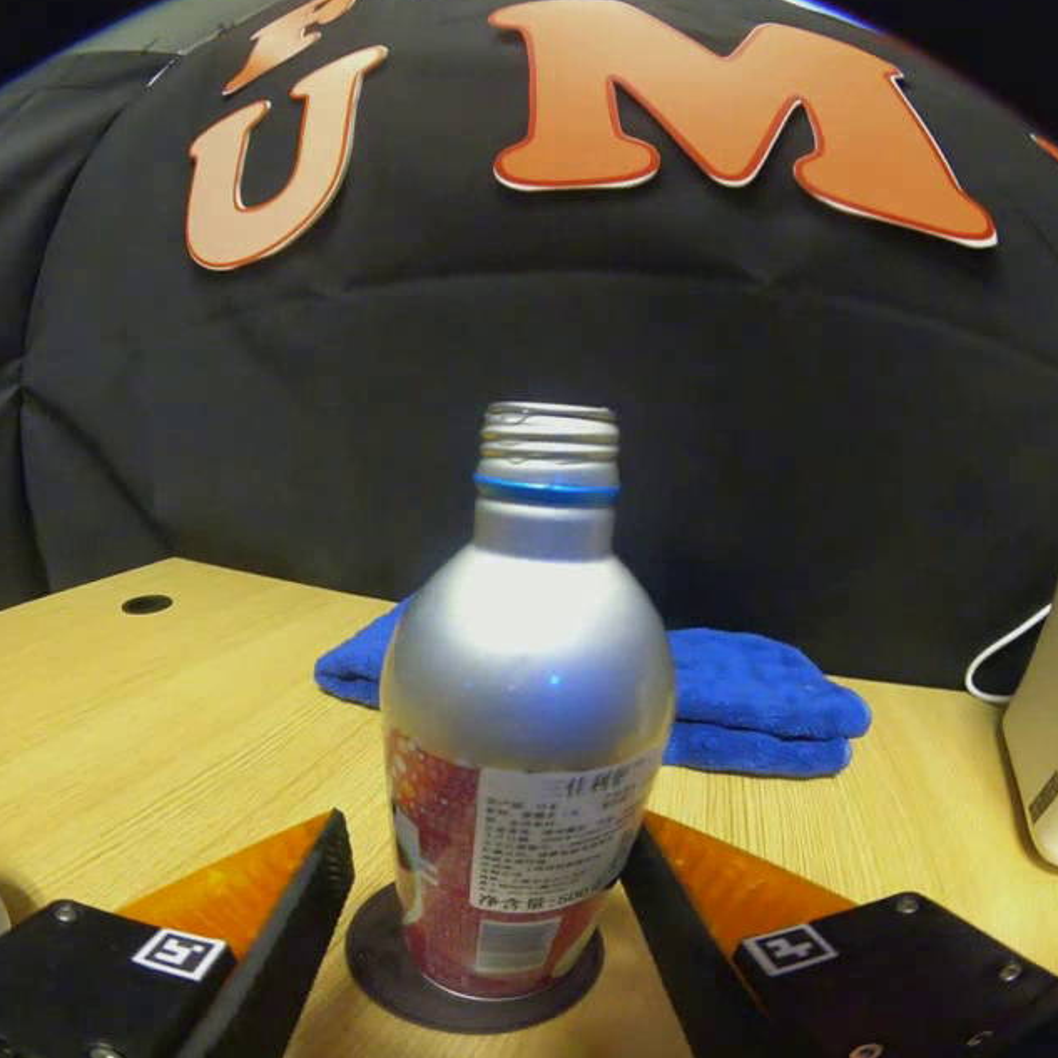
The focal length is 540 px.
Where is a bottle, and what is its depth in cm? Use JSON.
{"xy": [530, 666], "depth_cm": 8.6}
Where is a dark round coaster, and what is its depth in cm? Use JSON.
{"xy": [403, 991], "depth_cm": 12.8}
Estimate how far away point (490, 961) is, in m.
0.111
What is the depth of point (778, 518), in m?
0.336
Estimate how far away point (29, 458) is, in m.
0.681
